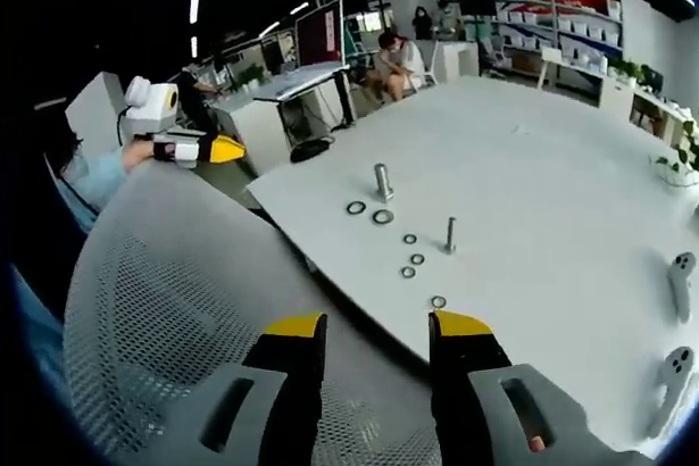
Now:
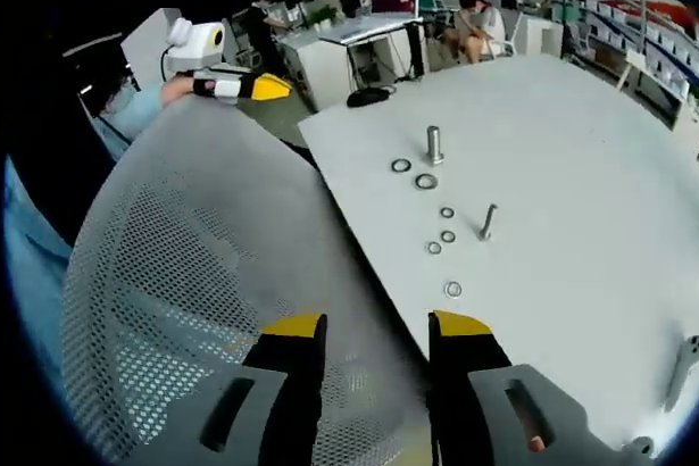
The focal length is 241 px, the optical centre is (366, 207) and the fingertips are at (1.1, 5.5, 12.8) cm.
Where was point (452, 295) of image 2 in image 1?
[438, 307]
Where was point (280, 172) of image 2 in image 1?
[242, 232]
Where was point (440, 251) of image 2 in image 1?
[414, 274]
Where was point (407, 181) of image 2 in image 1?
[365, 220]
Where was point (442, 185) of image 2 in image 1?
[398, 217]
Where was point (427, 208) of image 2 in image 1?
[390, 239]
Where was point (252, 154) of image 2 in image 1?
[215, 217]
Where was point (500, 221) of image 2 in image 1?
[461, 234]
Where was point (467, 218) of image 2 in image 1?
[430, 239]
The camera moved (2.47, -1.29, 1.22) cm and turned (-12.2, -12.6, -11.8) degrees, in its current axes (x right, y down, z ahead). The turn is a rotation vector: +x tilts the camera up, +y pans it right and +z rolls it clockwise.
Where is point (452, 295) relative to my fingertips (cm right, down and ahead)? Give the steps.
Match in image 1: (438, 307)
Lens distortion: too large to triangulate
Depth ≈ 24.3 cm
Right of the camera ≈ 9.6 cm
Down from the camera ≈ 9.7 cm
Offset = (right, down, depth) - fingertips = (9.6, 9.7, 24.3) - (1.1, 5.5, 12.8) = (8.5, 4.2, 11.5) cm
Is that point where the fingertips would close? no
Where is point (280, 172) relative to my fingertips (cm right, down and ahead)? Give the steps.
Match in image 1: (242, 232)
Lens distortion: too large to triangulate
Depth ≈ 33.1 cm
Right of the camera ≈ -12.4 cm
Down from the camera ≈ -5.1 cm
Offset = (right, down, depth) - fingertips = (-12.4, -5.1, 33.1) - (1.1, 5.5, 12.8) = (-13.5, -10.6, 20.3) cm
Is that point where the fingertips would close? no
